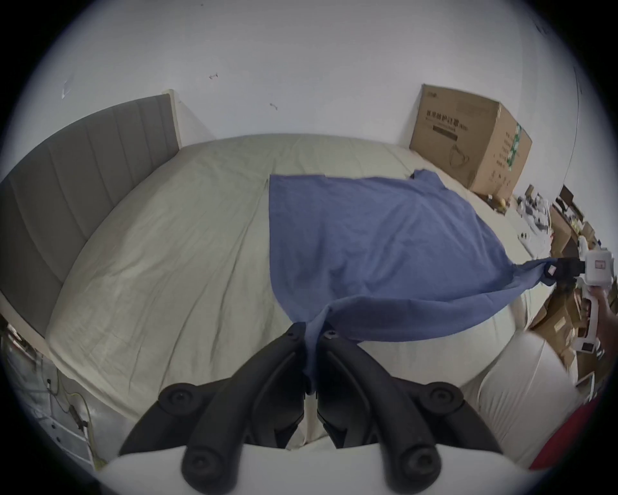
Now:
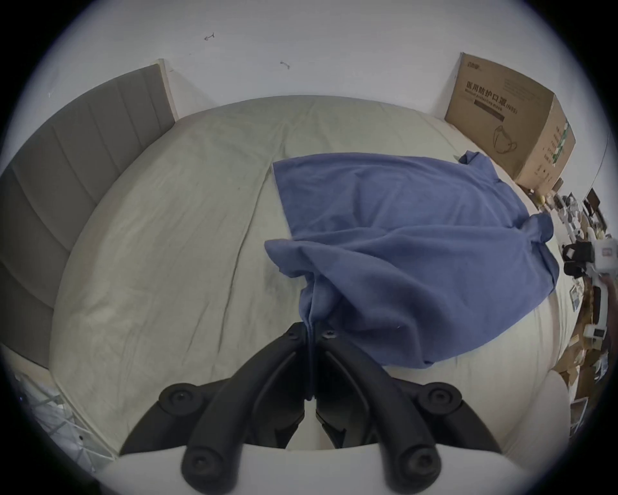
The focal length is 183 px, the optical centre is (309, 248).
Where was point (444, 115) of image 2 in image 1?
[409, 144]
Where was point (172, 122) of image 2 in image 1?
[177, 149]
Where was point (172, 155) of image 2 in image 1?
[186, 174]
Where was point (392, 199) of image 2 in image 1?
[343, 200]
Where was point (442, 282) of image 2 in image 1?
[375, 239]
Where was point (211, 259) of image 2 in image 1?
[231, 230]
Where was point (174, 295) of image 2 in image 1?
[204, 249]
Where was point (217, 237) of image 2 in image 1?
[233, 220]
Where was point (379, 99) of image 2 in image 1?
[351, 134]
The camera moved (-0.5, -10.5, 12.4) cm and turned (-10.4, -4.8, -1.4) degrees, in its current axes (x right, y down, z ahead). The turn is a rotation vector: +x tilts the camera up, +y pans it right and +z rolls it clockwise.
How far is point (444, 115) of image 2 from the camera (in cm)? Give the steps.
Same point in image 1: (409, 144)
Lens distortion: too large to triangulate
Depth by eye ≈ 70.5 cm
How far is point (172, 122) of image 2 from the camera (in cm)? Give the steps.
Same point in image 1: (177, 149)
Lens distortion: too large to triangulate
Depth by eye ≈ 59.9 cm
